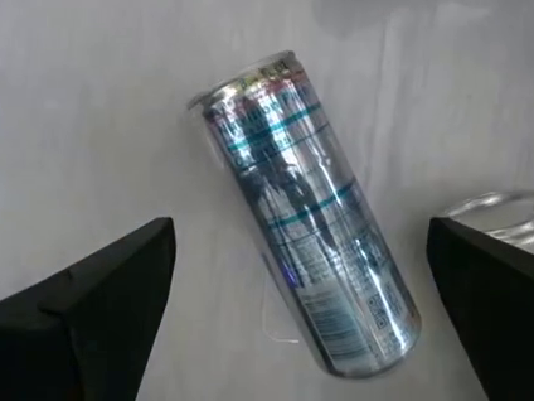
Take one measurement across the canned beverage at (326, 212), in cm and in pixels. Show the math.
Real size ~ 4.4 cm
Edges: (267, 242), (361, 196)
Size in the image = sqrt((361 - 267)**2 + (242 - 196)**2) = 105 px
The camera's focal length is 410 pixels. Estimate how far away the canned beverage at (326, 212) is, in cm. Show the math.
Depth = focal length * real size / size in the image = 410 * 4.4 / 105 = 17.2 cm
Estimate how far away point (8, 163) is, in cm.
19.7
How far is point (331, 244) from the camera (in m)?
0.165
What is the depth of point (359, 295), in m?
0.168
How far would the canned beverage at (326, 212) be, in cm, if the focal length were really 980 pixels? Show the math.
Depth = focal length * real size / size in the image = 980 * 4.4 / 105 = 41.1 cm
